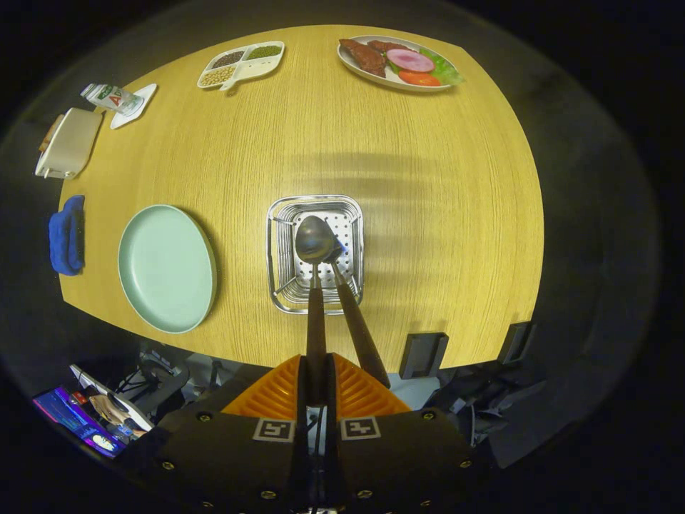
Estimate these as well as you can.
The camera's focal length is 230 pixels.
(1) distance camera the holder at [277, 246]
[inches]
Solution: Looks like 10.9 in.
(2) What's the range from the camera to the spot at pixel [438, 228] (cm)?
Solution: Roughly 26.8 cm from the viewpoint.
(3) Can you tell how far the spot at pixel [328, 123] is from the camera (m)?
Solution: Estimated at 0.262 m.
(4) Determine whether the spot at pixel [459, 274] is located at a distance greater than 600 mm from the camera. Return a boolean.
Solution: False
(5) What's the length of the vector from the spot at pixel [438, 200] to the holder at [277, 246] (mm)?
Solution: Roughly 209 mm in a straight line.
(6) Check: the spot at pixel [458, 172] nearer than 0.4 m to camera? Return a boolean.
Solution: True
